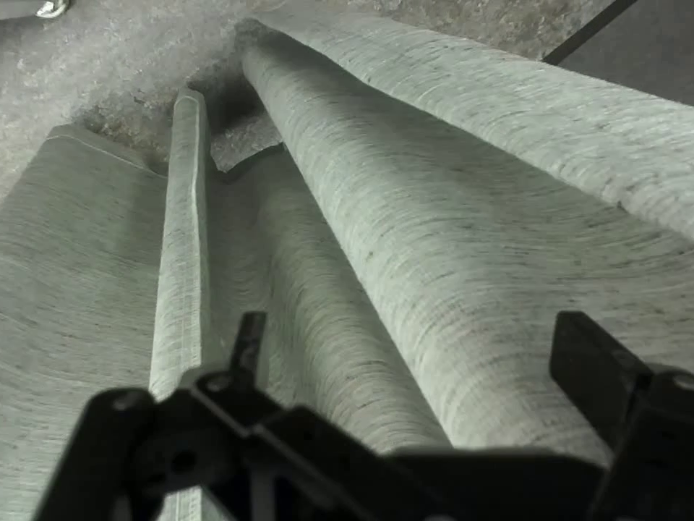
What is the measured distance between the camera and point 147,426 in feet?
0.332

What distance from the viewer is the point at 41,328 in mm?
494

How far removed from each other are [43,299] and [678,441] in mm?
569

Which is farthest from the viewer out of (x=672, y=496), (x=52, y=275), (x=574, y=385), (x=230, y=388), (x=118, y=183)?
(x=118, y=183)

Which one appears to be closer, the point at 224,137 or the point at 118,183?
the point at 118,183

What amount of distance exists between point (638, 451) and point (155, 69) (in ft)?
3.975

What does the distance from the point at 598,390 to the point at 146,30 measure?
1175 millimetres

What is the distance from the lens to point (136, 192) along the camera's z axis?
33.85 inches

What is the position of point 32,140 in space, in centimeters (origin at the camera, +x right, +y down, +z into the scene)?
(-69.3, -26.6, 111.9)

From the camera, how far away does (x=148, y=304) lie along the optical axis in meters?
0.610

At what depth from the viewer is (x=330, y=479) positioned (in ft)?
0.267

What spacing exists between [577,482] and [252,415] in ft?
0.192

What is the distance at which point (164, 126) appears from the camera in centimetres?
117.7

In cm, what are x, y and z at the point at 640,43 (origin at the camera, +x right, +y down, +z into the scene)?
(76.5, -56.7, 145.7)

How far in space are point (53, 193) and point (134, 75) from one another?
0.486m

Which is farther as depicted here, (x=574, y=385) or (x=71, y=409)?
(x=71, y=409)

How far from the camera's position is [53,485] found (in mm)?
83

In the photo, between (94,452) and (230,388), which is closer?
(94,452)

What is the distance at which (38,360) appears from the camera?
46.1 centimetres

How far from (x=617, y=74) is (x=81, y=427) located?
5.470ft

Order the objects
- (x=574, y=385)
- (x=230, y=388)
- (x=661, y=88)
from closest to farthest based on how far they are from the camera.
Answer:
(x=230, y=388)
(x=574, y=385)
(x=661, y=88)

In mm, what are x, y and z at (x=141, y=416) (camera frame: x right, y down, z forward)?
(-40, 31, 101)

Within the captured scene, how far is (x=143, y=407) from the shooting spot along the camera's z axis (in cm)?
10.4
